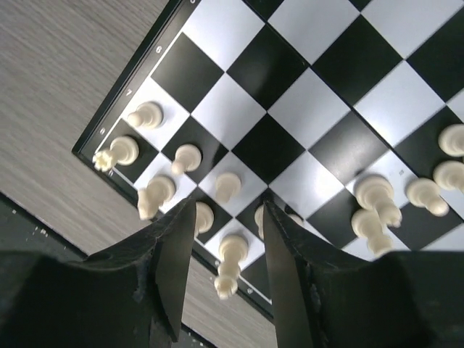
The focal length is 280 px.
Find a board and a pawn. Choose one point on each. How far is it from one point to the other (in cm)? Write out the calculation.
Board: at (303, 97), depth ≈ 15.2 cm
Pawn: at (423, 191), depth ≈ 14.9 cm
Gap across the image ≈ 8.1 cm
Depth gap = 15.2 - 14.9 = 0.3 cm
Distance = √(gap across the image² + depth gap²) = √(8.1² + 0.3²) = 8.1 cm
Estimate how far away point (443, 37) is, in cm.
13.2
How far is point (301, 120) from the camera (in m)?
0.156
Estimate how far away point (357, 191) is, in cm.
16.0
